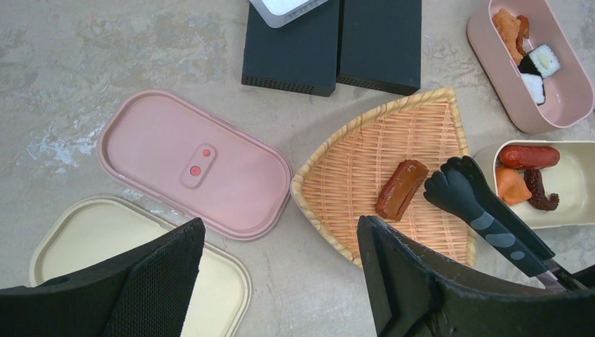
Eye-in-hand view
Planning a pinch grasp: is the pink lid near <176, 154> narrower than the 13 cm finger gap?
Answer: yes
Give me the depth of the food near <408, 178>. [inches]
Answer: 12.9 in
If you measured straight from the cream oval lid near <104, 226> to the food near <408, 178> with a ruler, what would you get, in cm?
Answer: 30.6 cm
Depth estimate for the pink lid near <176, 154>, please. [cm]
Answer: 29.8 cm
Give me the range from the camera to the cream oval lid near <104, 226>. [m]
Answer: 0.276 m
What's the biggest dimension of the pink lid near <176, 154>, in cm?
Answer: 18.7 cm
